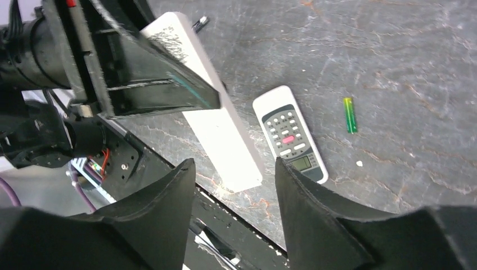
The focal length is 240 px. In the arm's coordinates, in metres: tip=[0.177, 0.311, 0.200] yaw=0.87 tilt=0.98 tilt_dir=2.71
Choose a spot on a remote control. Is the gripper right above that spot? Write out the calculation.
Remote control: at (290, 142)
Going straight down, the gripper lands at: (263, 158)
Offset right in the image ≈ 0.005 m
Offset up in the image ≈ 0.016 m
Image right, in the arm's axes = (cos(yaw), sin(yaw)) = (cos(0.87), sin(0.87)) = (0.645, 0.764)
Image up, in the arm's axes = (-sin(yaw), cos(yaw)) = (-0.764, 0.645)
Move = offset right × image right + offset up × image up = 0.005 × (0.645, 0.764) + 0.016 × (-0.764, 0.645) = (-0.009, 0.014) m
Goal = tip + move = (0.177, 0.311) + (-0.009, 0.014) = (0.168, 0.325) m
Distance to move = √((-0.009)² + 0.014²) = 0.017 m
Lined up (within 0.02 m)? 0.017 < 0.02, so yes
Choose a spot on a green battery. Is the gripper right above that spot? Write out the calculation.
Green battery: at (348, 99)
Going straight down, the gripper lands at: (263, 158)
Offset right in the image ≈ 0.074 m
Offset up in the image ≈ 0.066 m
Image right, in the arm's axes = (cos(yaw), sin(yaw)) = (cos(0.87), sin(0.87)) = (0.645, 0.764)
Image up, in the arm's axes = (-sin(yaw), cos(yaw)) = (-0.764, 0.645)
Move = offset right × image right + offset up × image up = 0.074 × (0.645, 0.764) + 0.066 × (-0.764, 0.645) = (-0.003, 0.099) m
Goal = tip + move = (0.177, 0.311) + (-0.003, 0.099) = (0.174, 0.410) m
Distance to move = √((-0.003)² + 0.099²) = 0.099 m
Lined up (within 0.02 m)? 0.099 ≥ 0.02, so no
